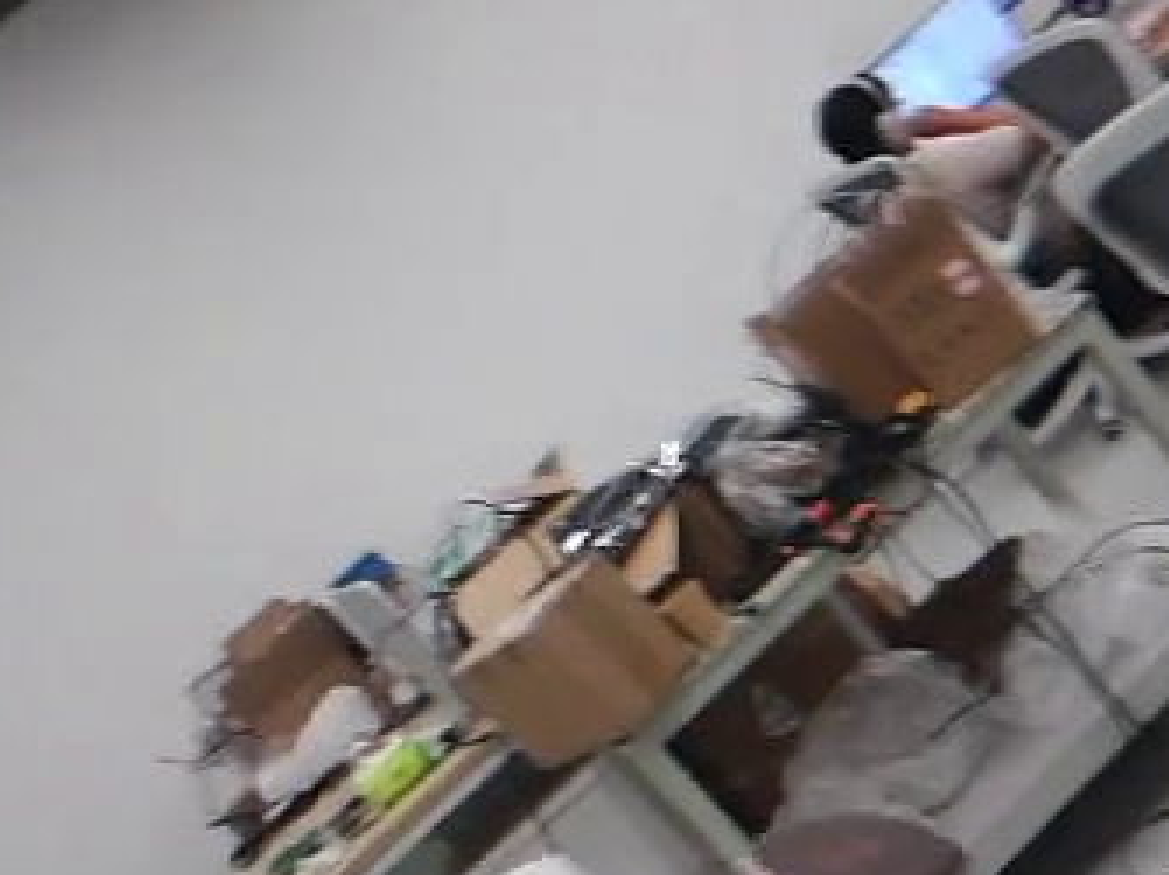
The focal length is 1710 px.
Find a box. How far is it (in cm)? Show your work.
Location: (586, 659)
Edge pixels: (508, 729), (649, 602)
Size in pixels = √((649 − 508)² + (729 − 602)²) = 190 px
True size ≈ 24.6 cm
Depth = focal length × true size ÷ size in pixels = 1710 × 24.6 ÷ 190 = 221.4 cm
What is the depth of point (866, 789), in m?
2.402
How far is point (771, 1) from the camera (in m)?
3.546
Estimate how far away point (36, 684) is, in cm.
288.5
